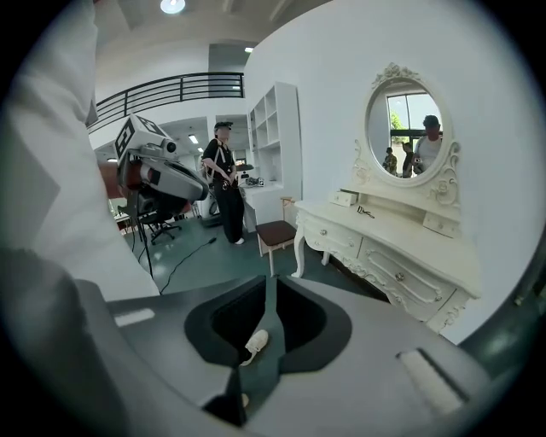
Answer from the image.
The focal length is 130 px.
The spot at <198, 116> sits 2.31 m from the camera.
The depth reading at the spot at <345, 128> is 0.84 m.
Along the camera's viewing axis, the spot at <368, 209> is 0.67 m out.
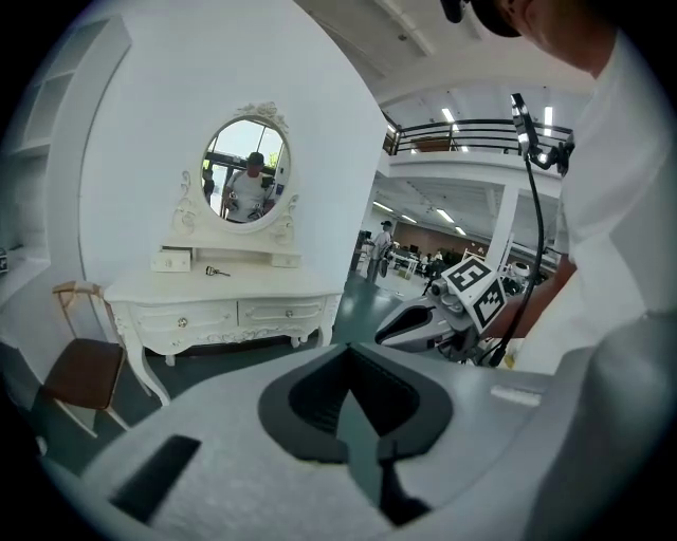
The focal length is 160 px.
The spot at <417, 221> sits 5.05 m from the camera.
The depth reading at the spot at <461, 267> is 0.21 m.
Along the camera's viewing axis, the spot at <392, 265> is 5.39 m out.
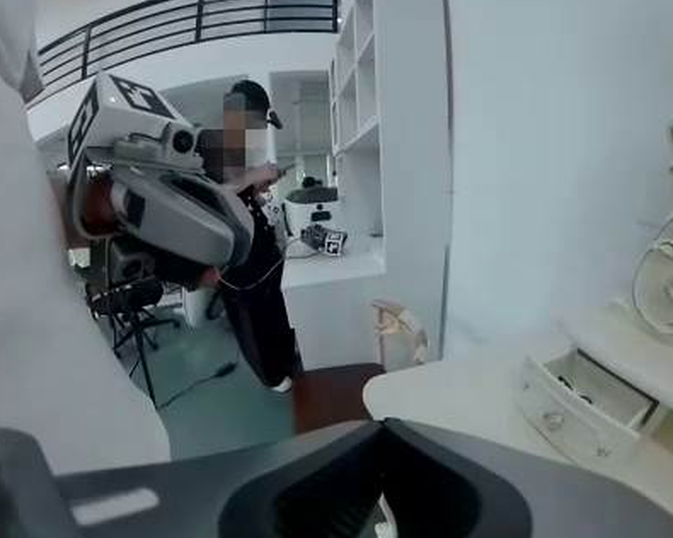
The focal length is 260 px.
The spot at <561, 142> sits 0.41 m from the camera.
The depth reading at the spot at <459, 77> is 0.73 m.
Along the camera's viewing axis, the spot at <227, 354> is 1.90 m out.
